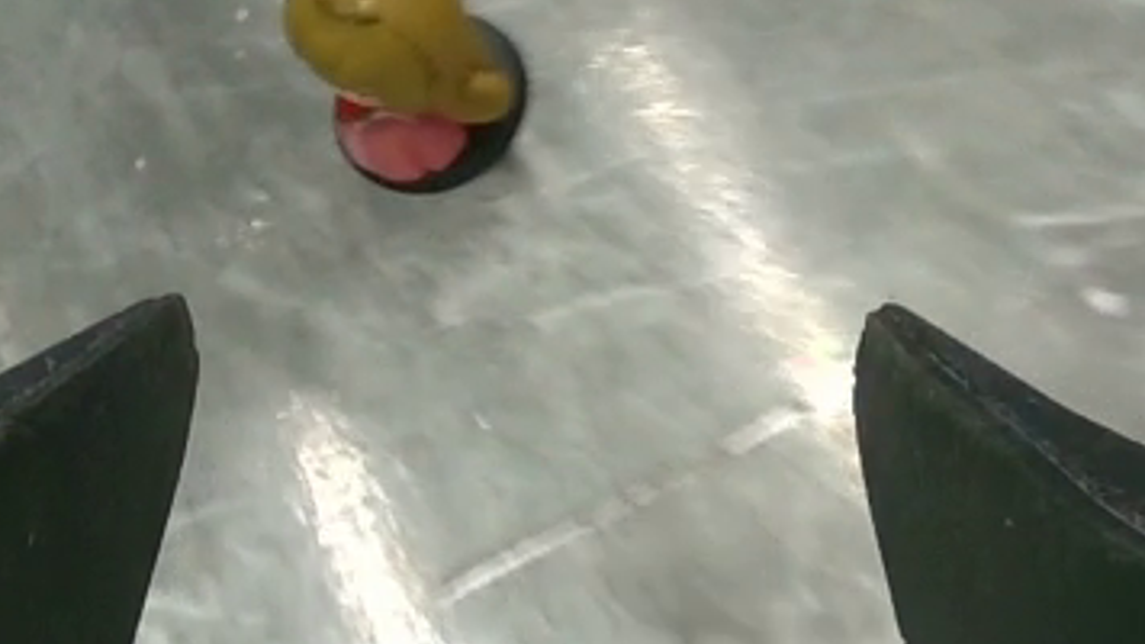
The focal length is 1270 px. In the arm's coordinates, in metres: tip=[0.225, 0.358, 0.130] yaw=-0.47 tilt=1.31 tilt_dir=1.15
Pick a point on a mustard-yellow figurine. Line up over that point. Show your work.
Mustard-yellow figurine: at (429, 85)
Spot straight below the gripper: (643, 506)
Error right in the image ≈ -0.036 m
Error up in the image ≈ 0.077 m
Image right, in the arm's axes = (cos(yaw), sin(yaw)) = (cos(-0.47), sin(-0.47)) = (0.892, -0.453)
Image up, in the arm's axes = (-sin(yaw), cos(yaw)) = (0.453, 0.892)
Move = error right × image right + error up × image up = -0.036 × (0.892, -0.453) + 0.077 × (0.453, 0.892) = (0.003, 0.085) m
Target = tip + move = (0.225, 0.358) + (0.003, 0.085) = (0.228, 0.443) m
Distance to move = √(0.003² + 0.085²) = 0.085 m
Lined up to begin with (within 0.02 m)? 0.085 ≥ 0.02, so no
